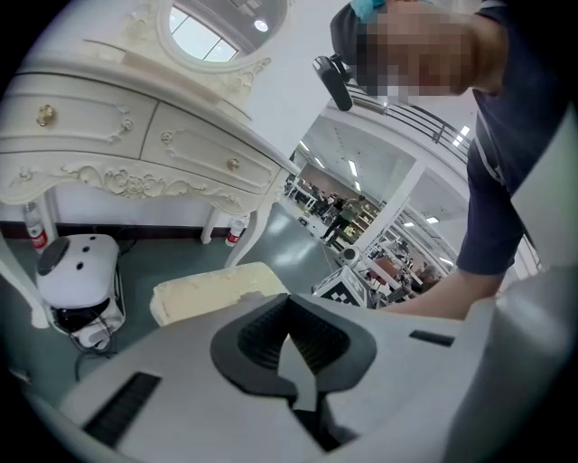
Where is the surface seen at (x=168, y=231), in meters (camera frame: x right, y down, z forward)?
(-0.741, 0.019, 0.685)

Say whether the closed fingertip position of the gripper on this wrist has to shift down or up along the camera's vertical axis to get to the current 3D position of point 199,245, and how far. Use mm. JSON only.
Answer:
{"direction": "down", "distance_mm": 70}

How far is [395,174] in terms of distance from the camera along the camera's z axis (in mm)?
3005

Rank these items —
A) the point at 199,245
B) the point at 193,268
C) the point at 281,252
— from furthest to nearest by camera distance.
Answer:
the point at 281,252
the point at 199,245
the point at 193,268

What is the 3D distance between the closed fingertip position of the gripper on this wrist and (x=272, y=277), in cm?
34.8

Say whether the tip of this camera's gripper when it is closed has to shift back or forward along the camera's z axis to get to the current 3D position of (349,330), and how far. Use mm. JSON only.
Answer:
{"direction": "back", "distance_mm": 54}

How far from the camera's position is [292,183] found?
5983 millimetres

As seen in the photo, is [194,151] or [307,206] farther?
[307,206]

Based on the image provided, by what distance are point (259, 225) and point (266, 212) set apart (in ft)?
0.225

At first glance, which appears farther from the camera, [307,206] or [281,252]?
[307,206]

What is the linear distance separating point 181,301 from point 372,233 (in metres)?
2.544

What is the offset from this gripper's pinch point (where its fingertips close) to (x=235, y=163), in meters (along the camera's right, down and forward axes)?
(-0.138, -0.213, 0.195)

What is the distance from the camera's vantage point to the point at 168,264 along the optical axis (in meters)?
0.603

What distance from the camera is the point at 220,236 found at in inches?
41.46

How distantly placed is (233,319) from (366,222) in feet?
19.331

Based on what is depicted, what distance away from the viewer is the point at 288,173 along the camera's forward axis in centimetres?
51.5

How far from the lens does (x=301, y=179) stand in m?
6.006

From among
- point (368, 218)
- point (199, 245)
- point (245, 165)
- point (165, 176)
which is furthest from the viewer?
point (368, 218)

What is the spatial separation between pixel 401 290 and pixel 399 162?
264.2cm

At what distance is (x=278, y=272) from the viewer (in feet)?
3.926

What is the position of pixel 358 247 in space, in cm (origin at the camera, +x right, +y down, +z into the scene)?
(123.7, 33.7, 220.6)

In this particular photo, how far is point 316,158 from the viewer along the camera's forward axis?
525.6 centimetres

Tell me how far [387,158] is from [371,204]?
2692mm

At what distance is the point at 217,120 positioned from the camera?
8.70 inches

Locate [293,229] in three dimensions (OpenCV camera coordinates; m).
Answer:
(0.088, 0.021, 2.382)

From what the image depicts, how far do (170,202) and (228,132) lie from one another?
0.635 meters

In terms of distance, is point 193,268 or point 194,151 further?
point 193,268
